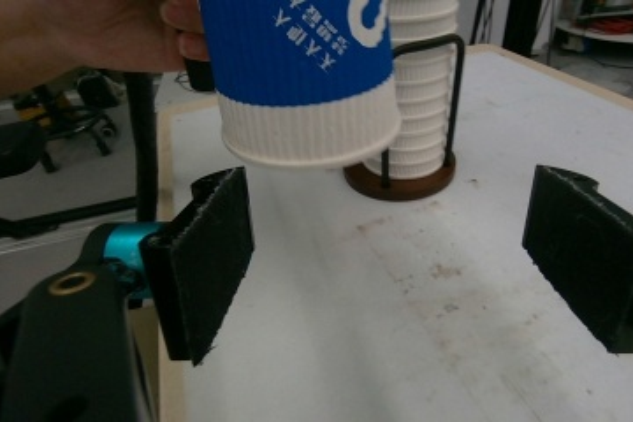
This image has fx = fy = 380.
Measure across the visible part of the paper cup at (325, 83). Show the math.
Physical size ≈ 6.3 cm
Edge pixels: (215, 83), (392, 83)
Apparent size = 392 - 215 = 177 px
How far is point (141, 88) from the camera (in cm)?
23.3
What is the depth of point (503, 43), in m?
1.455
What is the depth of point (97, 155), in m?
1.646
